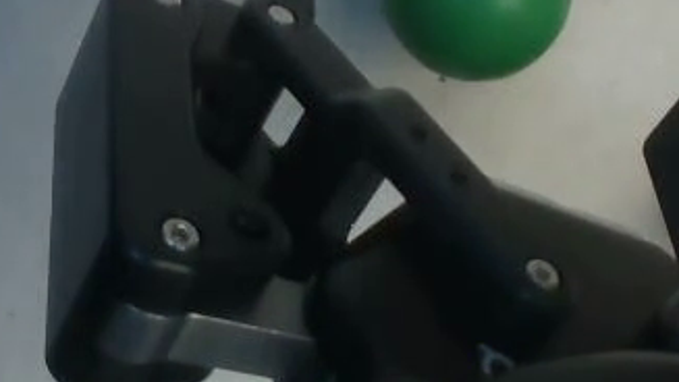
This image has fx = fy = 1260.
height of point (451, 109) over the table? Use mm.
approx. 0 millimeters
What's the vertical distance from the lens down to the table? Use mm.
approx. 280 millimeters
